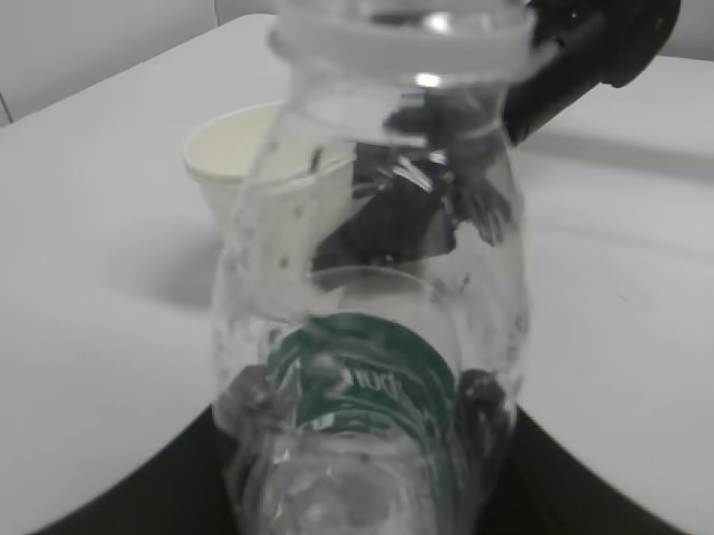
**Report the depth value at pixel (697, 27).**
0.554 m.

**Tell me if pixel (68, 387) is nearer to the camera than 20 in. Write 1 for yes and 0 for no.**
1

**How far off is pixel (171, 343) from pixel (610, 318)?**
0.204 m.

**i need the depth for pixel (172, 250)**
0.310 m.

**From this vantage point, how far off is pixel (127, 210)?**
0.345 m.

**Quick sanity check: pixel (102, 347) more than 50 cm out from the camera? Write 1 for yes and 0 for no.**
0

